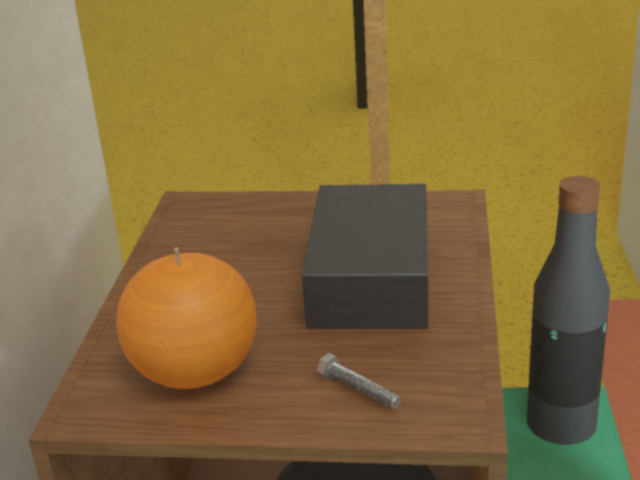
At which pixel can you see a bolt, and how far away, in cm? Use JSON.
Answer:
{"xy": [356, 381], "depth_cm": 53.3}

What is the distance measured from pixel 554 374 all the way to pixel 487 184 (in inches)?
85.28

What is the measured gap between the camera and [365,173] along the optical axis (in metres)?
3.041

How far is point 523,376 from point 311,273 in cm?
161.8

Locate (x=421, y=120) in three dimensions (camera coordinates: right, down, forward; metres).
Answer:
(0.351, -0.414, 3.385)

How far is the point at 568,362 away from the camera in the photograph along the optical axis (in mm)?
787

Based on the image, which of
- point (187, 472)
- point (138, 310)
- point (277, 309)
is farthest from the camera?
point (187, 472)

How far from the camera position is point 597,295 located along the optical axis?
0.763 metres

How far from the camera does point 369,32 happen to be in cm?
180.3

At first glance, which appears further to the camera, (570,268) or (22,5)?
(570,268)

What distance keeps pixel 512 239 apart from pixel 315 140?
912 mm

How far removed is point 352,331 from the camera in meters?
0.589

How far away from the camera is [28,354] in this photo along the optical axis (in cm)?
64.6

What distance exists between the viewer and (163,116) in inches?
140.29

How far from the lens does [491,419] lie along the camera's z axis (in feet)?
1.676

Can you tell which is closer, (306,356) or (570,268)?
(306,356)

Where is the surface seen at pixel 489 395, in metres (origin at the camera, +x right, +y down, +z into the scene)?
(0.092, 0.084, 0.528)

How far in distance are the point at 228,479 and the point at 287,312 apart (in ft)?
0.821
